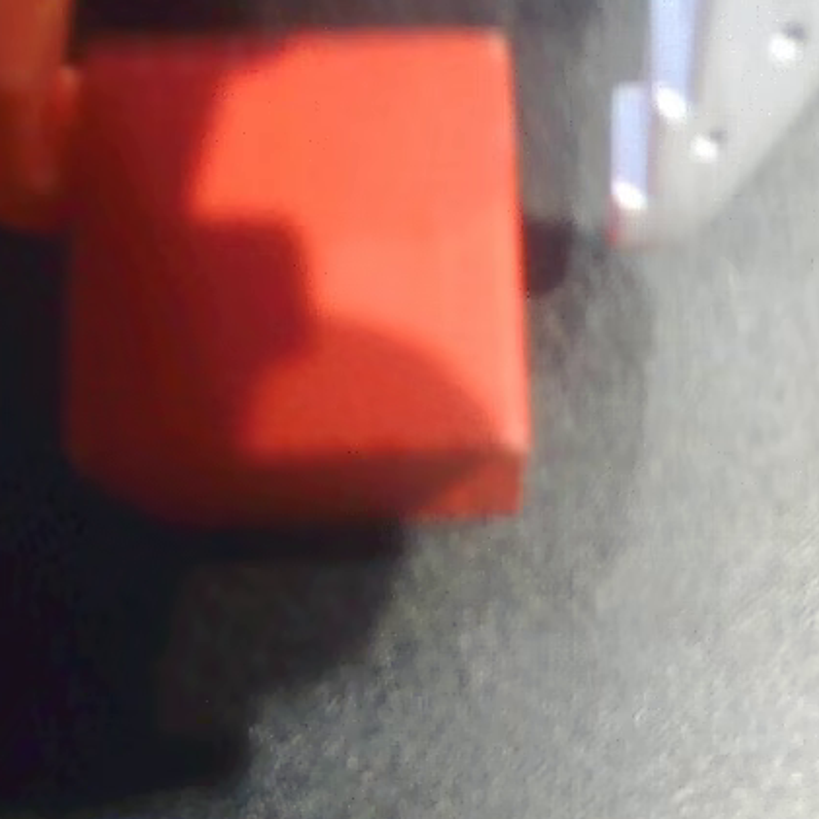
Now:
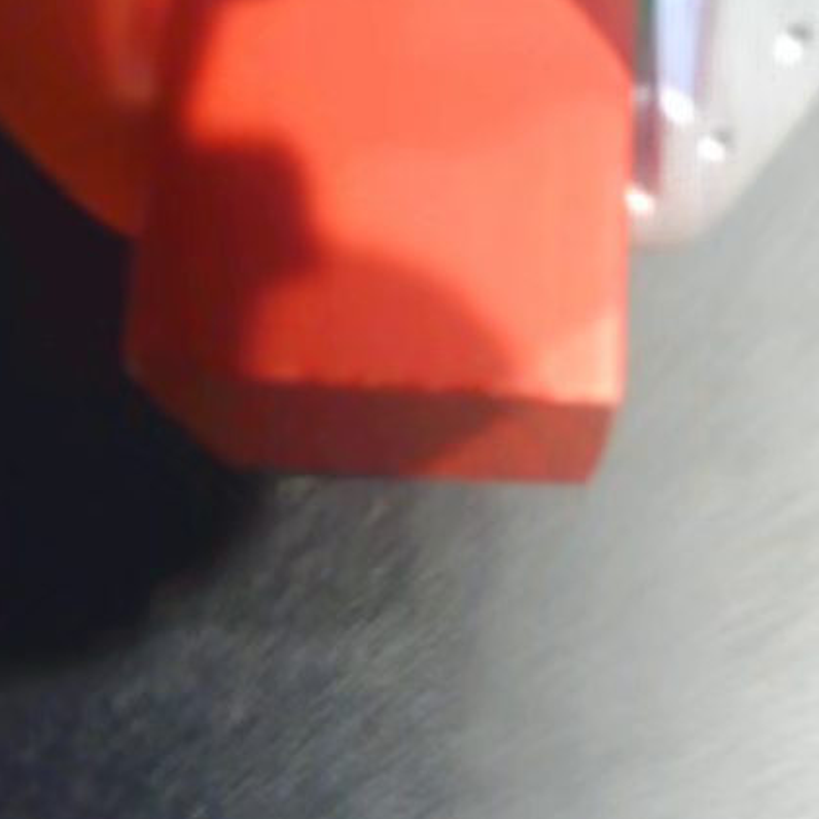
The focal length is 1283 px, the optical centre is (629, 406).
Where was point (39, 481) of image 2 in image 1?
out of view
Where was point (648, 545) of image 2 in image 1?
[670, 358]
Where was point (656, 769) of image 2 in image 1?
[680, 655]
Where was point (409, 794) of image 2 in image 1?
[344, 685]
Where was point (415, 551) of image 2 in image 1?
hidden
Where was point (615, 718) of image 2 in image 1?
[625, 586]
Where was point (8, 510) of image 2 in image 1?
out of view
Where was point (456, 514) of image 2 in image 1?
hidden
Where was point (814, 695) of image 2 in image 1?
out of view
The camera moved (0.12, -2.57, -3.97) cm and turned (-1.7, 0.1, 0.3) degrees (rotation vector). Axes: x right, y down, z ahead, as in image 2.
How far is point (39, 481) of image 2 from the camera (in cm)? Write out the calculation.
Same point in image 1: out of view, so can't triangulate
Depth ≈ 15.5 cm
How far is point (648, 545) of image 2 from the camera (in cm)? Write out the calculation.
Same point in image 1: (670, 358)
Lens distortion: small
Corrected for the turn = (670, 358) rotated by (1.7, -0.1, -0.3) degrees = (667, 320)
Disparity in y = 320 - 545 = -225 px
Pixels from centre = 320 - 406 = -86 px
Depth = (focal length * move down - pixels from centre * move ahead) / disparity = (1283 * (-2.57) - (-86) * (-3.97)) / (-225) = (-3297.31 - 341.42) / (-225) = -3638.73 / (-225) = 16.2 cm
